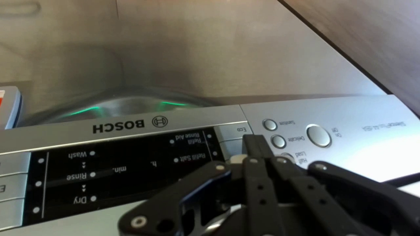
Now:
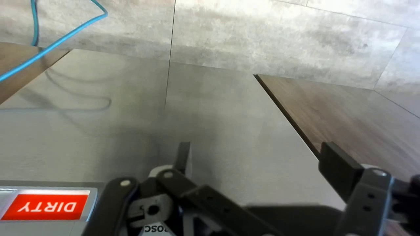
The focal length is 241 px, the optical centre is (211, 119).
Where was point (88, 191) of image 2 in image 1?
[3, 91]
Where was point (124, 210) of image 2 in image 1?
on the gripper
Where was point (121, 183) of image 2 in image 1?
on the gripper
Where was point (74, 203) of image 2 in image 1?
out of view
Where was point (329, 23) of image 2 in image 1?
out of view
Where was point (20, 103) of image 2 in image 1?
out of view
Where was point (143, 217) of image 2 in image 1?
on the gripper
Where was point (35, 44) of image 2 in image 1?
out of view
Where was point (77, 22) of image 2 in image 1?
out of view
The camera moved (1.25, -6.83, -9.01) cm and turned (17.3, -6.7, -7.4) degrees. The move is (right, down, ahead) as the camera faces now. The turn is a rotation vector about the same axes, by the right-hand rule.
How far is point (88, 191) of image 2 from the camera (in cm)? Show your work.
In image 1: (3, 91)
Lens distortion: small
Corrected for the turn = (3, 91) rotated by (-17.3, 6.7, 7.4) degrees = (49, 141)
Parallax in y = 141 - 191 = -50 px
Pixels from centre = 141 - 119 = 22 px
Depth = (focal length * move down - pixels from centre * move ahead) / parallax = (241 * (-6.83) - 22 * (-9.01)) / (-50) = (-1646.03 - (-198.22)) / (-50) = -1447.81 / (-50) = 29.0 cm
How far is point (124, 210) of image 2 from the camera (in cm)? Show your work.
In image 1: it moves with the camera, so can't triangulate
Depth by eye: about 9.1 cm
